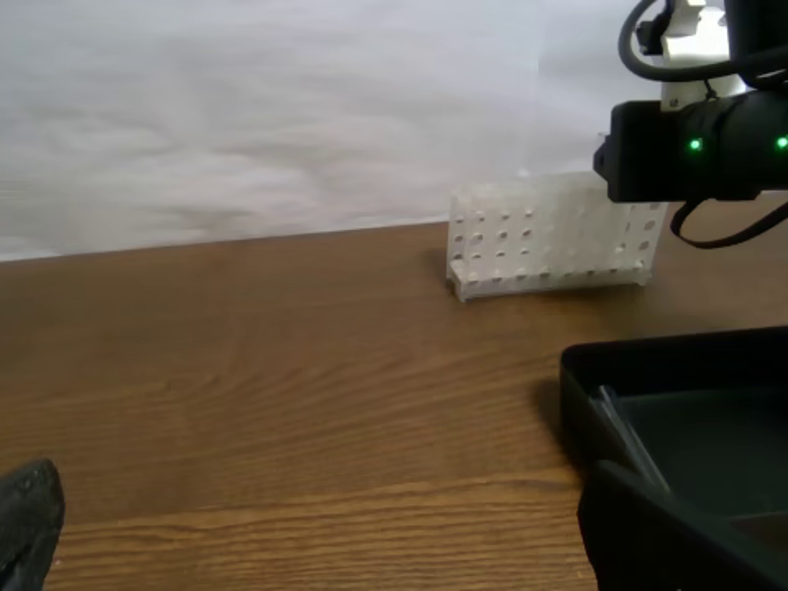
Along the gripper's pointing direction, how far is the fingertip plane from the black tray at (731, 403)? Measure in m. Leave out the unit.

0.226

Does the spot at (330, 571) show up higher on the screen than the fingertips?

no

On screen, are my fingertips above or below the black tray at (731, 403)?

below

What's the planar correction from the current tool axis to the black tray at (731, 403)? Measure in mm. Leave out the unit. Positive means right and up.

[+259, -144]

